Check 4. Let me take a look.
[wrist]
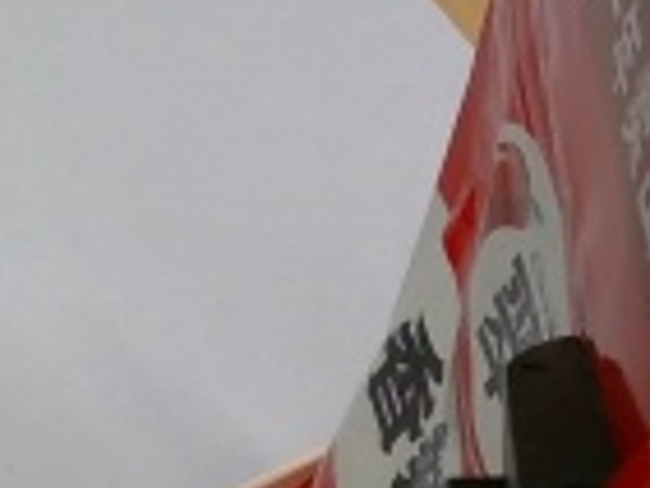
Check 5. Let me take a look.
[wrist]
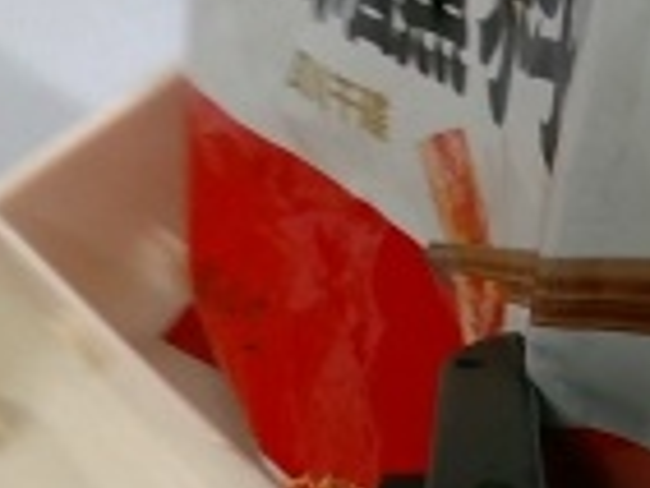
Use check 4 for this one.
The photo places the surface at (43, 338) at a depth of 35 cm.
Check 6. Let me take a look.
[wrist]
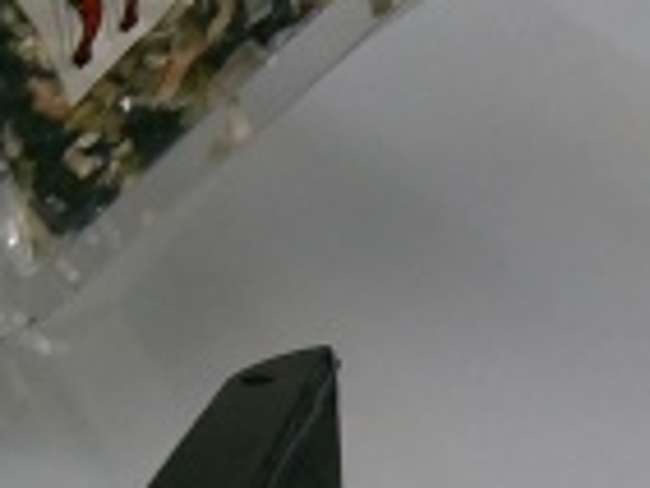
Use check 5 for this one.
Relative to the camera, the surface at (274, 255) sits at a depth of 17 cm.
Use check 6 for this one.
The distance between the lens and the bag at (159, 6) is 25 cm.
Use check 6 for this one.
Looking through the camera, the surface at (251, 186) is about 38 cm away.
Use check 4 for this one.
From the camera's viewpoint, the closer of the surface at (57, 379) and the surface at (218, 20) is the surface at (57, 379).
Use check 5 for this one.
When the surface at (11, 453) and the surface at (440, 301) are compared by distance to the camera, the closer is the surface at (440, 301).
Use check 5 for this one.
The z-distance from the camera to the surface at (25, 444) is 21 cm.
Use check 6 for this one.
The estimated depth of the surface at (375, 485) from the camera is 27 cm.
